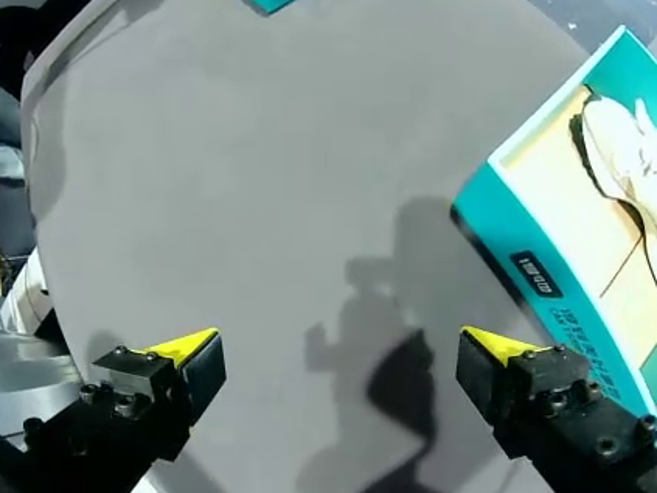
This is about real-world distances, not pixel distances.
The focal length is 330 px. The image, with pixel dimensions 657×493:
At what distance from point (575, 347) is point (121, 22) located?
0.975 meters

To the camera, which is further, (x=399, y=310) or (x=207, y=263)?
(x=207, y=263)

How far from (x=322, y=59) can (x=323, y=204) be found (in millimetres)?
207

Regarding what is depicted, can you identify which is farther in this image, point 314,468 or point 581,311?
point 314,468

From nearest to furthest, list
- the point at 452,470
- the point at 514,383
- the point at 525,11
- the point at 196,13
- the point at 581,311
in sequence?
the point at 514,383, the point at 581,311, the point at 452,470, the point at 525,11, the point at 196,13

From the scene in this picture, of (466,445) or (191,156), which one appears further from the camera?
(191,156)

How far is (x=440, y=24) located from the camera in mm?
377

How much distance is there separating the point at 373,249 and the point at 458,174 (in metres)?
0.132

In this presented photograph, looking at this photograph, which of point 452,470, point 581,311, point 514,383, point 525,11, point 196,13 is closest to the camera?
point 514,383

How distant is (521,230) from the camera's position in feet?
0.776

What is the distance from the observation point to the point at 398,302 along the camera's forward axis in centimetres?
34.9

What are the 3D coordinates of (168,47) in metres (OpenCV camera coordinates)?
(-0.290, -0.344, 0.456)

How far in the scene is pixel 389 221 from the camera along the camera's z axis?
0.361 m

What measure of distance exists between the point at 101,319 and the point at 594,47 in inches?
35.45

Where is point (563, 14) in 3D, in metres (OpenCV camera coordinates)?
(0.396, -0.381, 0.343)

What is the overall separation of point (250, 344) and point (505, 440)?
335mm

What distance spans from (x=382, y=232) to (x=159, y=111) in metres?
0.387

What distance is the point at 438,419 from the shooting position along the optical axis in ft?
1.070

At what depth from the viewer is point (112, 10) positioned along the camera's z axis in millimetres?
523

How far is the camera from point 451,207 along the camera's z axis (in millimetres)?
350

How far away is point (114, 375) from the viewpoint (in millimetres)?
68

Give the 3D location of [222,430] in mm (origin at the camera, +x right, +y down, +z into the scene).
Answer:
(-138, 241, 366)

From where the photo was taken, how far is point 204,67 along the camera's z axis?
0.433 meters
